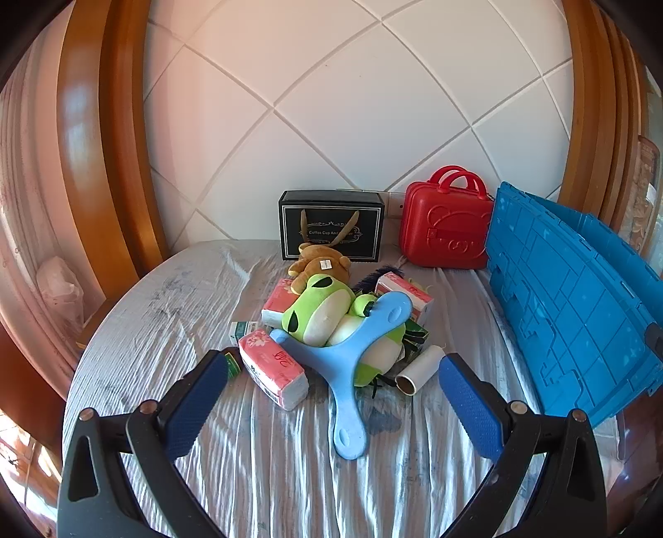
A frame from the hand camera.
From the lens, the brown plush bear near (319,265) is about 19.1 in away.
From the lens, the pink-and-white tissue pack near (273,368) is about 13.1 in away.
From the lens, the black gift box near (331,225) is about 25.5 in away.
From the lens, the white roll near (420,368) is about 15.0 in away.
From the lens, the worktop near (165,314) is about 20.1 in away.
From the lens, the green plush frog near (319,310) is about 15.4 in away.
